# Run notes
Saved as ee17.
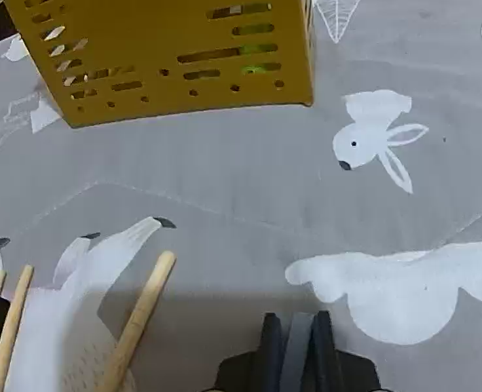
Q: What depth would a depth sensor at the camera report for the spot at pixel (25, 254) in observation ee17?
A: roughly 17.8 cm
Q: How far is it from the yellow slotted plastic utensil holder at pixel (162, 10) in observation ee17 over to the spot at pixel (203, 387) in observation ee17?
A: roughly 15.8 cm
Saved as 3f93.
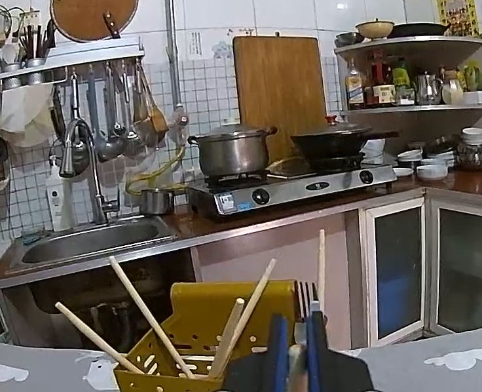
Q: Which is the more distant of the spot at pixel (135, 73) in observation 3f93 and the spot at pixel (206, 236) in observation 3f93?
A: the spot at pixel (135, 73) in observation 3f93
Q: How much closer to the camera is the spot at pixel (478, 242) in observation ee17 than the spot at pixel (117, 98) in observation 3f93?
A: 140.0 cm
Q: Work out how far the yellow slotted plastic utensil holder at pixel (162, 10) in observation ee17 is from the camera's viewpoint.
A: roughly 17.3 cm
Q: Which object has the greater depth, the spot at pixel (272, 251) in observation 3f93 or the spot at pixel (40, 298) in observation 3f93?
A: the spot at pixel (272, 251) in observation 3f93
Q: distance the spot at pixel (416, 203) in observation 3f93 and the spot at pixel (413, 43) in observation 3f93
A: roughly 78.7 cm
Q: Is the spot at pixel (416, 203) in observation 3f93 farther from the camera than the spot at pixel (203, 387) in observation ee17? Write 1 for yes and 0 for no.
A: 1
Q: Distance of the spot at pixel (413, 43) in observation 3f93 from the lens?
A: roughly 166.1 cm
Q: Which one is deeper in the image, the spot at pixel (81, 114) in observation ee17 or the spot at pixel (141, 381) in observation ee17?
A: the spot at pixel (81, 114) in observation ee17
